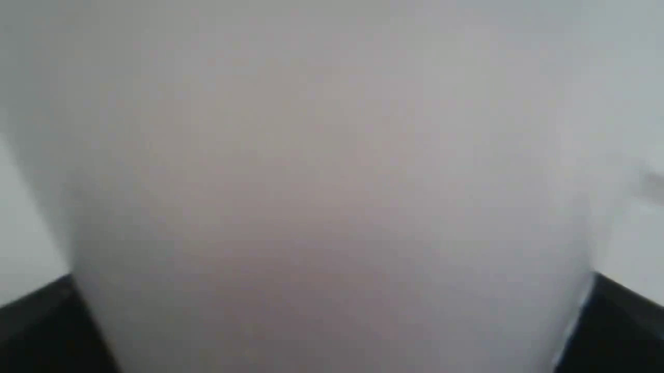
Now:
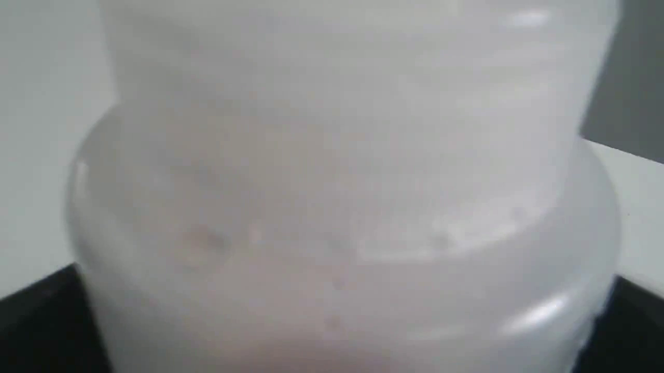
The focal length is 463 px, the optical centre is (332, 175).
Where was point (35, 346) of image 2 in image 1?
on the gripper
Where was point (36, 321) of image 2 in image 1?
on the gripper
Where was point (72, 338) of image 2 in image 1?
on the gripper
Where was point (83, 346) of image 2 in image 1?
on the gripper
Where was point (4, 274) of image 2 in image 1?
out of view
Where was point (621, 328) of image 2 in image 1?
on the gripper
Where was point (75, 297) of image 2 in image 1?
on the gripper
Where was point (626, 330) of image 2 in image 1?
on the gripper
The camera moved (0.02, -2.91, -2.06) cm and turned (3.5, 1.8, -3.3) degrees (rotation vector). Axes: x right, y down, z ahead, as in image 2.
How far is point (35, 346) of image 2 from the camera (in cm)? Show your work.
In image 1: it moves with the camera, so can't triangulate
Estimated depth ≈ 7.9 cm
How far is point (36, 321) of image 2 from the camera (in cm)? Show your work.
In image 1: it moves with the camera, so can't triangulate
Estimated depth ≈ 7.9 cm
